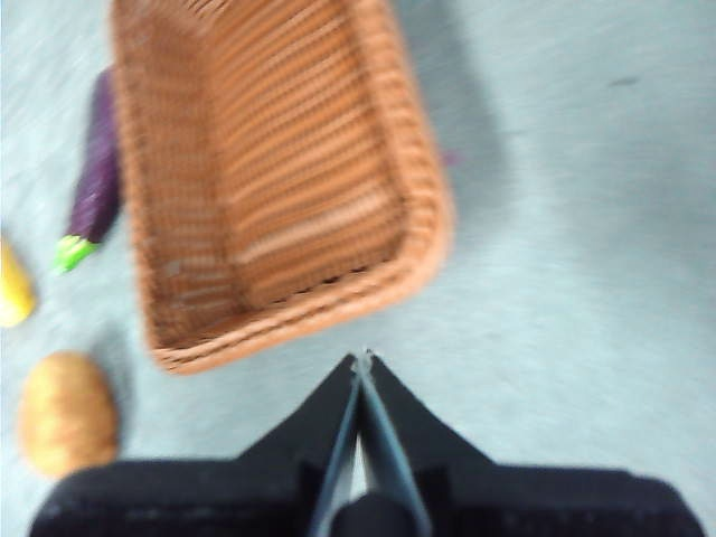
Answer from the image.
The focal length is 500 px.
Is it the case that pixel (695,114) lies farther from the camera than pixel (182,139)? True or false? False
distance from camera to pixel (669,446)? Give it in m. 0.211 meters or so.
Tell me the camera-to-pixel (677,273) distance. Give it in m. It's 0.219 meters away.
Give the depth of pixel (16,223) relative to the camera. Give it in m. Around 0.514 meters.
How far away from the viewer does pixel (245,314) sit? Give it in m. 0.303 meters, roughly.
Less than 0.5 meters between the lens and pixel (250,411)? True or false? True
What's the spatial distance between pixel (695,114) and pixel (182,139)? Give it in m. Approximately 0.293 meters.
